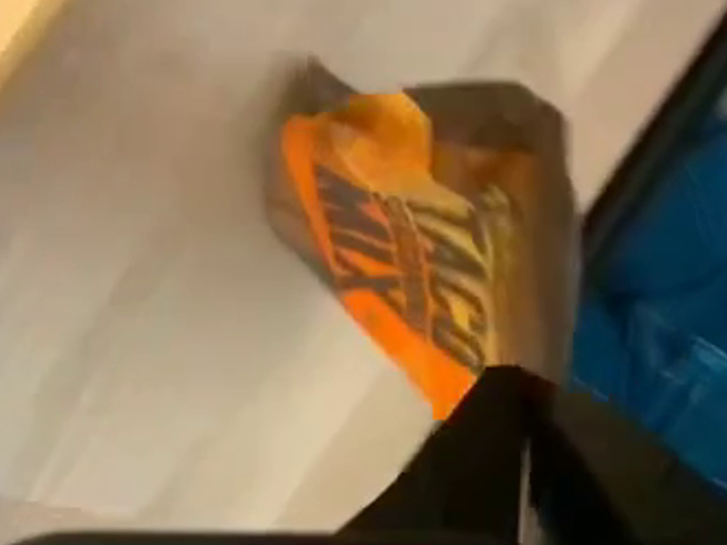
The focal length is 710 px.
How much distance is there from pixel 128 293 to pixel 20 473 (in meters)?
0.053

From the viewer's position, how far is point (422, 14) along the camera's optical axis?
0.631 ft

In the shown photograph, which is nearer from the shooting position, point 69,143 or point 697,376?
point 69,143

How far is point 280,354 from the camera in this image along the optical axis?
21.5 centimetres

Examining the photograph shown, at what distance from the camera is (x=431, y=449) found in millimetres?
74

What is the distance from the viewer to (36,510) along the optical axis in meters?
0.191

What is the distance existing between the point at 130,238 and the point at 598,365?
0.506 metres

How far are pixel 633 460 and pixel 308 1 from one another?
0.458ft

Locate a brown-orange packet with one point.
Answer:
[422, 238]

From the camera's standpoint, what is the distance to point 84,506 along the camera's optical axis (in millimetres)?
199

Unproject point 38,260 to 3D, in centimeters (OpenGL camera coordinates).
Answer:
(-7.1, 0.3, -16.5)

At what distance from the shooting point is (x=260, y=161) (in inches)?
7.26

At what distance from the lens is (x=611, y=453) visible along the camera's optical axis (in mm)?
72

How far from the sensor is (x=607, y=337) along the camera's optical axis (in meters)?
0.612

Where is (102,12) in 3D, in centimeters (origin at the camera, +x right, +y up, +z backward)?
(-5.3, 5.3, -15.1)

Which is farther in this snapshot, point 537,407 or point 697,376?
point 697,376

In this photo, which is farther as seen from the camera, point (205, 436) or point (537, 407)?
point (205, 436)

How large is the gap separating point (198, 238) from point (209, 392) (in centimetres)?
4.8
